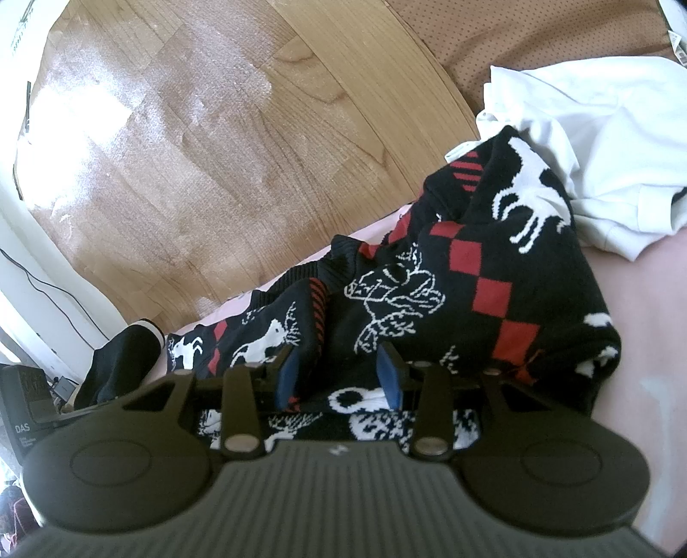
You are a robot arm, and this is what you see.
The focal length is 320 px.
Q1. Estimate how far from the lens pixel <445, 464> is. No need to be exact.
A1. 2 inches.

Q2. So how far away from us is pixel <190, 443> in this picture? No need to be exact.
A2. 2 inches.

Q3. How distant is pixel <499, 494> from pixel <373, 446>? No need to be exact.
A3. 1 inch.

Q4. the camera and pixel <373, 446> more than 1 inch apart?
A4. Yes.

